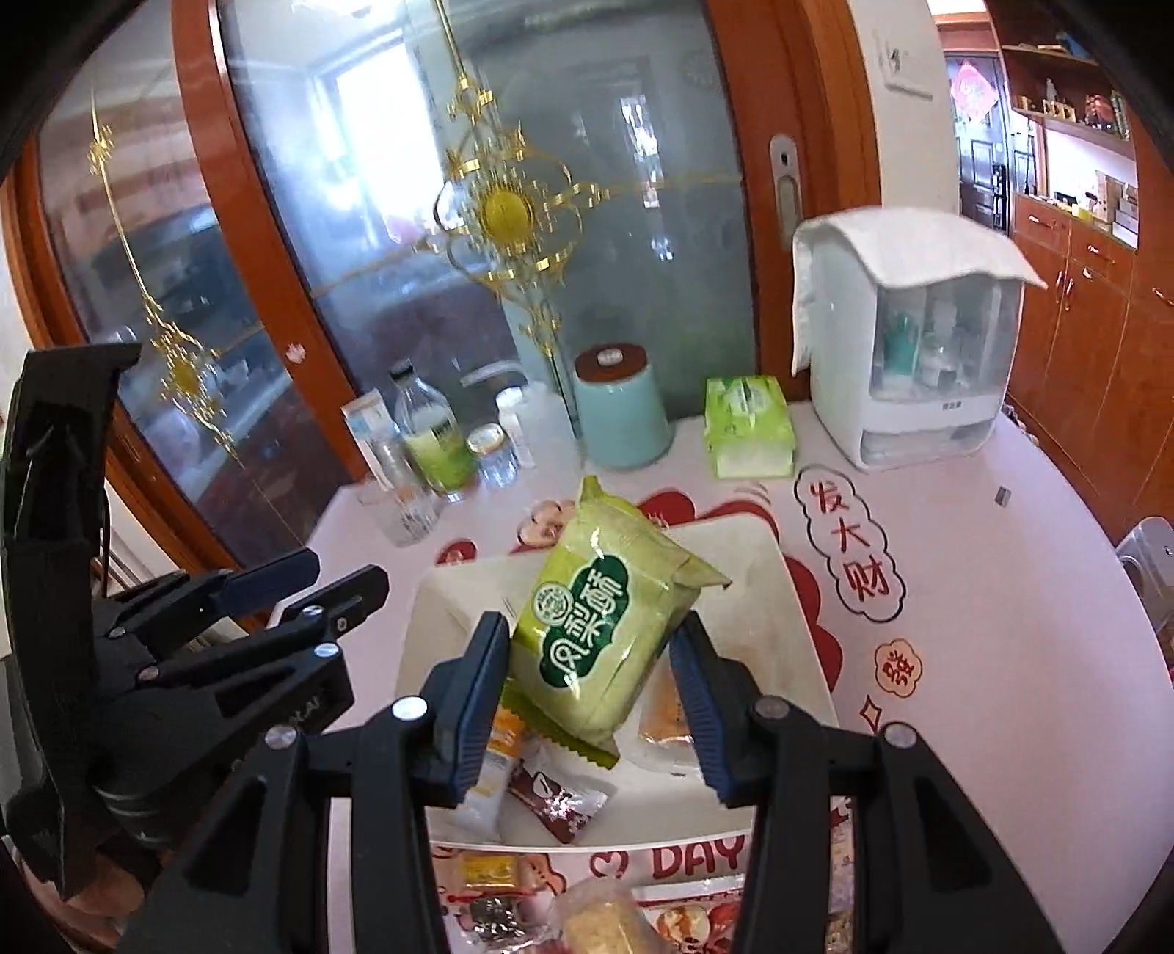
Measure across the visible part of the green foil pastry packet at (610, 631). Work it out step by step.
Real span: about 3.6 cm
Edges: (535, 582), (656, 661)
Apparent span = sqrt((656 - 535)^2 + (661 - 582)^2) = 145 px
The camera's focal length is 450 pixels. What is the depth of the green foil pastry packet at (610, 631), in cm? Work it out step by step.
Distance = focal length * real span / apparent span = 450 * 3.6 / 145 = 11.2 cm
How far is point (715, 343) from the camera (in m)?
0.58
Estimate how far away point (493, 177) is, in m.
0.42
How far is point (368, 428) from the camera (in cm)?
60.0
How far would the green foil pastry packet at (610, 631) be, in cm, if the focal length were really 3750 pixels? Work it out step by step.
Distance = focal length * real span / apparent span = 3750 * 3.6 / 145 = 93.1 cm
